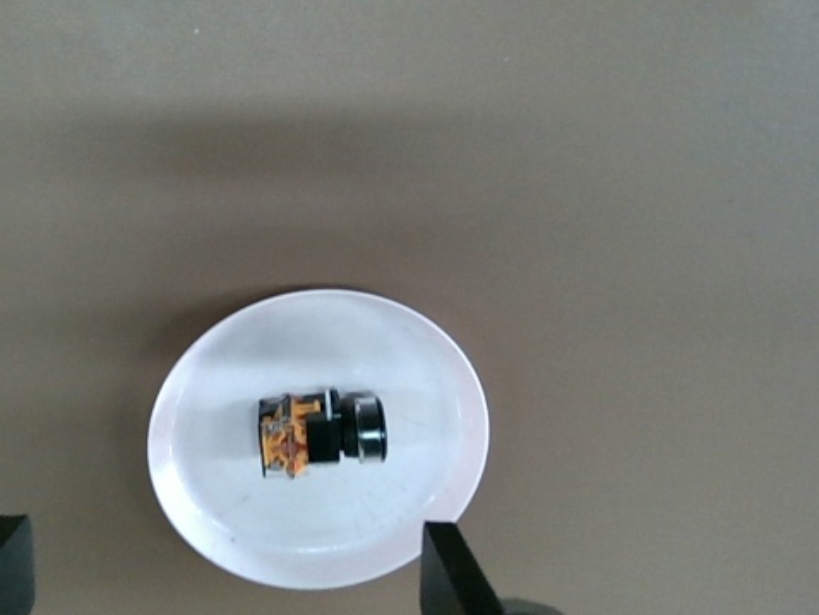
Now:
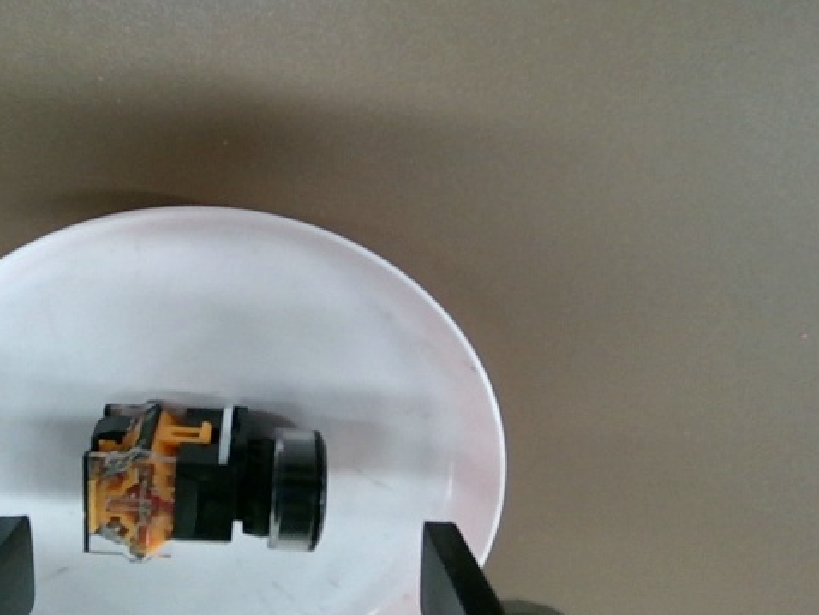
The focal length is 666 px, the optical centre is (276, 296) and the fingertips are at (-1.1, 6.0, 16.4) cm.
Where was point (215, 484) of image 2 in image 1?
[327, 432]
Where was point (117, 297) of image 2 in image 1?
[259, 340]
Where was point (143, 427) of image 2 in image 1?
[283, 408]
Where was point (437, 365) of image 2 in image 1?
[440, 353]
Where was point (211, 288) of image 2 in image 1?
[308, 328]
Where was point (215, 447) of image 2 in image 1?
[323, 413]
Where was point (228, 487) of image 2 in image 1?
[334, 433]
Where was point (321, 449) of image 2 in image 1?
[380, 407]
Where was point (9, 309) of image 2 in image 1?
[205, 356]
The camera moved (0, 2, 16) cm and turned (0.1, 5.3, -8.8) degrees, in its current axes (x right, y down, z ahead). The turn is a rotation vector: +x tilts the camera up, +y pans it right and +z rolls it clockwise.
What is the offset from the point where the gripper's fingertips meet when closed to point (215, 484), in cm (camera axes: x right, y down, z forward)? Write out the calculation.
Match in image 1: (327, 432)
Lens distortion: small
Without the rotation = (327, 432) rotated by (-0.1, -5.3, 8.8) degrees = (244, 434)
Shift in y = 434 - 484 = -50 px
Pixels from centre = 434 - 296 = 138 px
Depth = (focal length * move down - pixels from centre * move ahead) / shift = (666 * 2 - 138 * 16) / (-50) = (1332 - 2208) / (-50) = -876 / (-50) = 17.5 cm
Right of the camera = (x - centre x) * depth / focal length = (215 - 276) * 17.5 / 666 = -1.6 cm
Down from the camera = (y - centre y) * depth / focal length = (484 - 296) * 17.5 / 666 = 4.9 cm
Offset = (right, down, depth) - fingertips = (-1.6, 4.9, 17.5) - (-1.1, 6.0, 16.4) = (-0.5, -1.1, 1.1) cm
Between the fingers? maybe
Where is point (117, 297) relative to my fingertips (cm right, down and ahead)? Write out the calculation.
Match in image 1: (259, 340)
Lens distortion: small
Without the rotation = (259, 340) rotated by (-0.1, -5.3, 8.8) degrees = (191, 334)
Shift in x = 191 - 117 = 74 px
Pixels from centre = 191 - 276 = -85 px
Depth = (focal length * move right - pixels from centre * move ahead) / shift = (666 * 0 - (-85) * 16) / 74 = (0 - (-1360)) / 74 = 1360 / 74 = 18.4 cm
Right of the camera = (x - centre x) * depth / focal length = (117 - 276) * 18.4 / 666 = -4.4 cm
Down from the camera = (y - centre y) * depth / focal length = (297 - 296) * 18.4 / 666 = 0.0 cm
Offset = (right, down, depth) - fingertips = (-4.4, 0.0, 18.4) - (-1.1, 6.0, 16.4) = (-3.3, -6.0, 2.0) cm
Between the fingers? no
